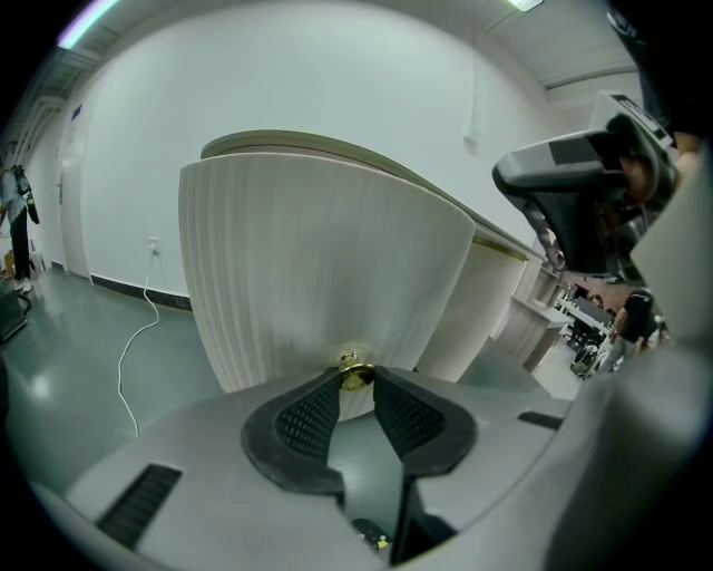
The vector from the surface at [422, 157] to the surface at [482, 368] has a length of 144 centimetres.
Between the surface at [409, 164] and the surface at [494, 280], the one that comes first in depth is the surface at [494, 280].
The distance between the lens and the surface at [386, 168] is 19 centimetres.
The surface at [497, 326] lies at roughly 127 centimetres from the camera.
From where the picture was taken, the surface at [422, 157] is about 72 centimetres away.
Between the surface at [482, 368] and the surface at [253, 145], the lens is nearest to the surface at [253, 145].
